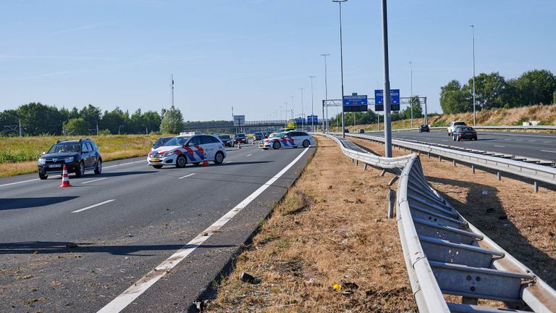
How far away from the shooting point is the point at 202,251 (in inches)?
324

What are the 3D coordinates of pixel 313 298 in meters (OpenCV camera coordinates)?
(0.32, 1.31, 5.73)

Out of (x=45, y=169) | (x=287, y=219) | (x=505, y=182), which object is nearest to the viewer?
(x=287, y=219)

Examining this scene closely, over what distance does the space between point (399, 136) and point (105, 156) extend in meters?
34.3

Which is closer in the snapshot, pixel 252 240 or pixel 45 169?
pixel 252 240

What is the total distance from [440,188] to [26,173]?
74.7 feet

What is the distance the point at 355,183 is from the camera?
54.6ft

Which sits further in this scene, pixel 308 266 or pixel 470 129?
pixel 470 129

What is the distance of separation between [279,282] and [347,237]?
267 centimetres

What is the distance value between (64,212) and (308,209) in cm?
518

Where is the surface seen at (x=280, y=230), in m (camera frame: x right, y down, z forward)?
(0.04, 1.14, 9.58)

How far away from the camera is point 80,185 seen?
20.4 metres

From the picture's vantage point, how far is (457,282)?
4625 millimetres

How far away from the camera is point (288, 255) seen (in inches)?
302

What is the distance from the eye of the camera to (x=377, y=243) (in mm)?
8281

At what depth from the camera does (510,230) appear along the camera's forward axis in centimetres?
935

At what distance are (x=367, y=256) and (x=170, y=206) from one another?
7.03m

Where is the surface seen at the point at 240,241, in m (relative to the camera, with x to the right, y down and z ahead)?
(-0.53, 1.21, 8.84)

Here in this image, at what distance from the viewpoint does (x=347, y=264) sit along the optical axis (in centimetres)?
711

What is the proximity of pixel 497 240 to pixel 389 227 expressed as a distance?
163 centimetres

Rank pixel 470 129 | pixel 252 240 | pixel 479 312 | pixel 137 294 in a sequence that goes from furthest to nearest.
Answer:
pixel 470 129 > pixel 252 240 > pixel 137 294 > pixel 479 312

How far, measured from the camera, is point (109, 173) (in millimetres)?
27156

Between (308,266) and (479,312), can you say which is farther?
(308,266)
